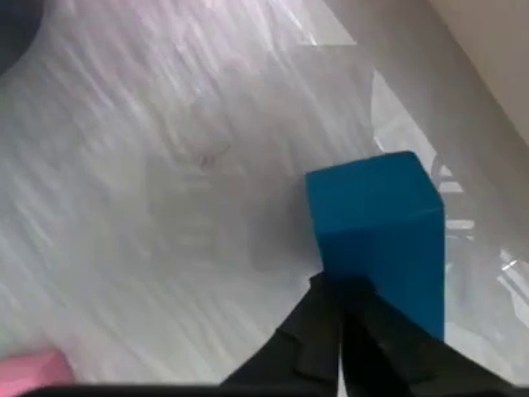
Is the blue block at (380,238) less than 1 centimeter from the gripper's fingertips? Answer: No
